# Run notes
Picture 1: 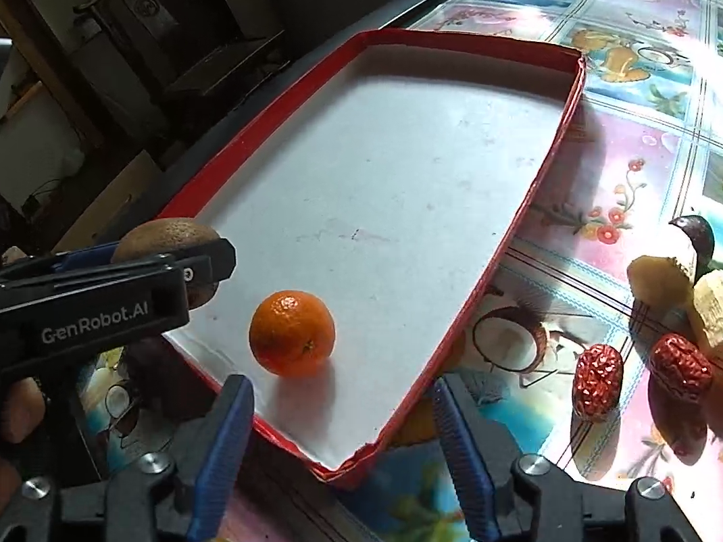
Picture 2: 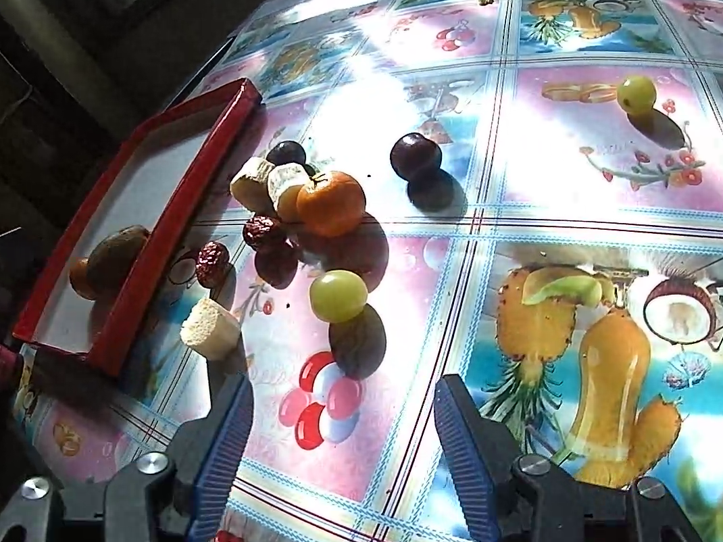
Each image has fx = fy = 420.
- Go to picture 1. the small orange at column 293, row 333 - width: 0.035 m
